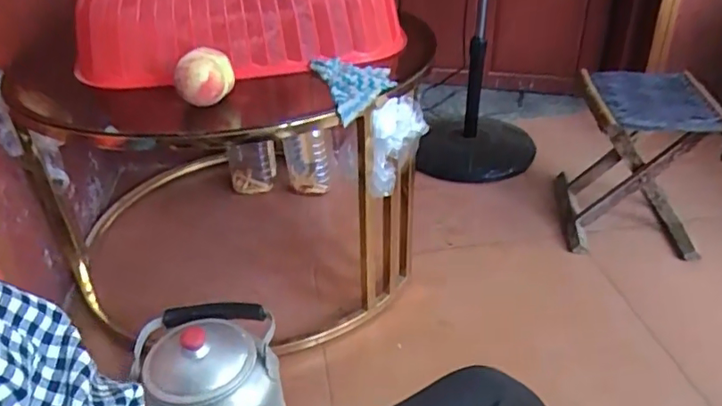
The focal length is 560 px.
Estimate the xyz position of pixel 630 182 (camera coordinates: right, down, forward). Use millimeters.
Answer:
(588, -45, 1222)

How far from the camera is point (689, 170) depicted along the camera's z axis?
4.555 ft

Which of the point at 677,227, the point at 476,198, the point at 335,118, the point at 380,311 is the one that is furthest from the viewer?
the point at 476,198

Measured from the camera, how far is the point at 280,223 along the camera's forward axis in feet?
4.66

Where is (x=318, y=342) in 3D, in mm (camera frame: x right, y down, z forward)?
(-77, 254, 1019)

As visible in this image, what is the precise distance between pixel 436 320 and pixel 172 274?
1.895ft

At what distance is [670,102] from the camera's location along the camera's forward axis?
121.9cm

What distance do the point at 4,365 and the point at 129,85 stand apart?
0.69 m

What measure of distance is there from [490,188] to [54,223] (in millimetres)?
1007

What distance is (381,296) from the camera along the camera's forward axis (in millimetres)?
1101

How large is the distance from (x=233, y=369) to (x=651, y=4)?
1.80 metres

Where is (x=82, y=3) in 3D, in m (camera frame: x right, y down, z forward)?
(-0.428, -0.307, 0.869)

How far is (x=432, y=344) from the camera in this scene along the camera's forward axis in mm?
1051

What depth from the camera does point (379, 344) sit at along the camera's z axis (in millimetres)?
1050

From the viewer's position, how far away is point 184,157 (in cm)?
151.3

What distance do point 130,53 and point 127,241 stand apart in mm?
556

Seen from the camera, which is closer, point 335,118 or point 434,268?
point 335,118

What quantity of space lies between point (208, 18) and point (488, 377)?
669 mm

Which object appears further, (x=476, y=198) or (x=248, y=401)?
(x=476, y=198)

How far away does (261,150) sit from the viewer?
1.39m

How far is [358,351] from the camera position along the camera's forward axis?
3.401 feet

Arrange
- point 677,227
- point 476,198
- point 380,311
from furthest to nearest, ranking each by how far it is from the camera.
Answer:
1. point 476,198
2. point 677,227
3. point 380,311

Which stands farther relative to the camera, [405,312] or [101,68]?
[405,312]
